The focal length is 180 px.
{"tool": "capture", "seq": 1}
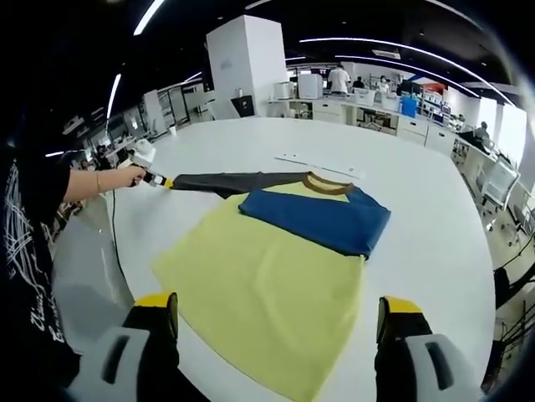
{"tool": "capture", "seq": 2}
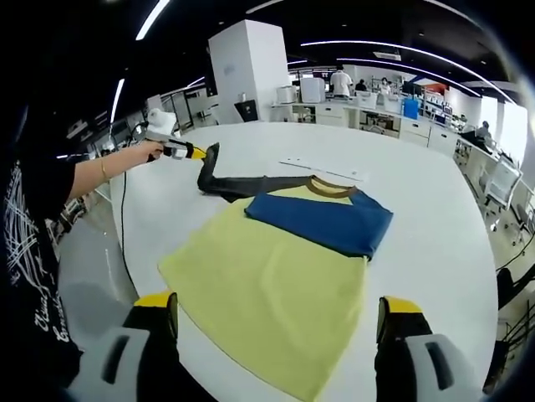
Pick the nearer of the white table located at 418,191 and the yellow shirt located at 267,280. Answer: the yellow shirt
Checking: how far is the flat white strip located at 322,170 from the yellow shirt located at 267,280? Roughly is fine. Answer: approximately 38 cm
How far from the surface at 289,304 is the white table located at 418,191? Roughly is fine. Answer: approximately 46 cm
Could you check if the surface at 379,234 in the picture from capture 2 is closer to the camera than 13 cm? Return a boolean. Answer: false
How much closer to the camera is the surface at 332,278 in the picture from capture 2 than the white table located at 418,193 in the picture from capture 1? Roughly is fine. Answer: 12 cm
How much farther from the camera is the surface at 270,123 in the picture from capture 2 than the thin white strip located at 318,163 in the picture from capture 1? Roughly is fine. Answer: 64 cm
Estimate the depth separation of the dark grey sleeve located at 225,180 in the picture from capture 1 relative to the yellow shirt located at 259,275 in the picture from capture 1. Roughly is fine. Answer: approximately 22 cm
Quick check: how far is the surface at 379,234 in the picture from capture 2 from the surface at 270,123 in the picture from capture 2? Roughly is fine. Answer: approximately 114 cm
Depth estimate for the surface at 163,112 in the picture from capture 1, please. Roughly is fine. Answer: approximately 448 cm
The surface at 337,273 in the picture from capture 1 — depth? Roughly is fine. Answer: approximately 25 cm
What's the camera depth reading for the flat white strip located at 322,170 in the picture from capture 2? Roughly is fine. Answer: approximately 52 cm
